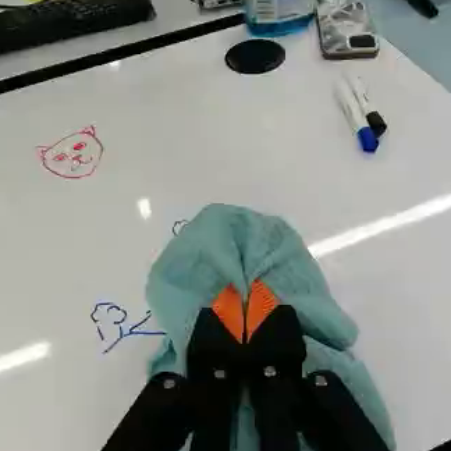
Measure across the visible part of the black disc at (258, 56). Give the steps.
Real size ≈ 8.7 cm
Edge pixels: (226, 56), (284, 56)
Size in the image = 284 - 226 = 58 px
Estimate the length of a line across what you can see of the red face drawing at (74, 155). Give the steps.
Real size ≈ 7.1 cm
Edge pixels: (45, 168), (101, 145)
Size in the image = √((101 - 45)² + (168 - 145)²) = 61 px
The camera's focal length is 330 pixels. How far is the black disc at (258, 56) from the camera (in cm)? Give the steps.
Distance = focal length · real size / size in the image = 330 · 8.7 / 58 = 49.5 cm
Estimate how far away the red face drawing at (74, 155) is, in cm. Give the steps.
Distance = focal length · real size / size in the image = 330 · 7.1 / 61 = 38.4 cm
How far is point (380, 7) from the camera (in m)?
2.090
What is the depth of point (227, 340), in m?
0.139
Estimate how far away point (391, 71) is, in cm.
45.3
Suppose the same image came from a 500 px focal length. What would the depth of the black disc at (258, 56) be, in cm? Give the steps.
Distance = focal length · real size / size in the image = 500 · 8.7 / 58 = 75.0 cm
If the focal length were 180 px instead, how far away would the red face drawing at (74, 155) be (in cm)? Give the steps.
Distance = focal length · real size / size in the image = 180 · 7.1 / 61 = 21.0 cm
